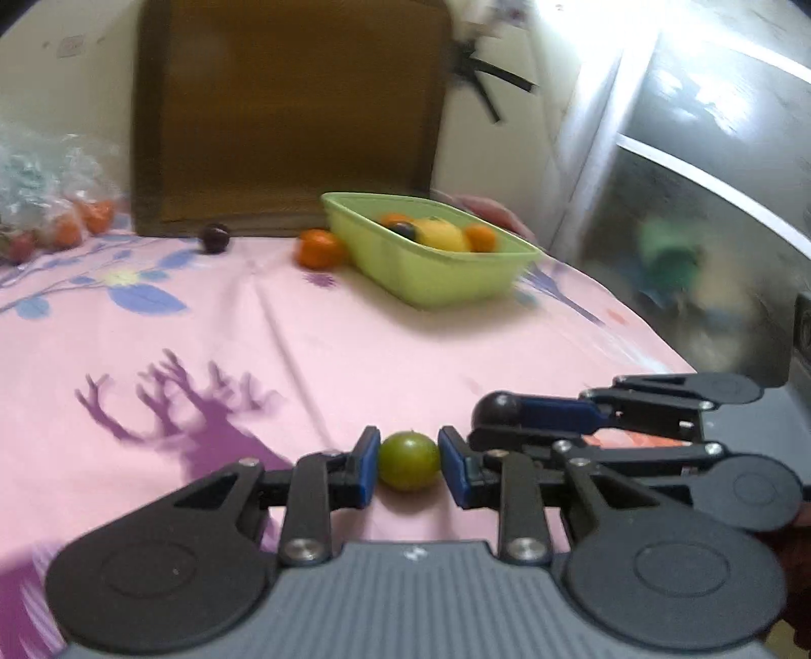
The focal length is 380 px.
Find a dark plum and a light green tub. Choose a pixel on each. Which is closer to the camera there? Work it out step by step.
Dark plum: at (497, 412), depth: about 17.4 cm
Light green tub: at (446, 274), depth: about 27.2 cm
Depths: 17.4 < 27.2
Closer: dark plum
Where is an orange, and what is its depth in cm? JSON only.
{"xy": [318, 249], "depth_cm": 30.2}
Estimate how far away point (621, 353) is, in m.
0.34
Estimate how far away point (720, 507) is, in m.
0.08
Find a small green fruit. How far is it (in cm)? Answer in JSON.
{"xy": [408, 460], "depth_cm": 14.0}
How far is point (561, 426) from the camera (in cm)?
17.5
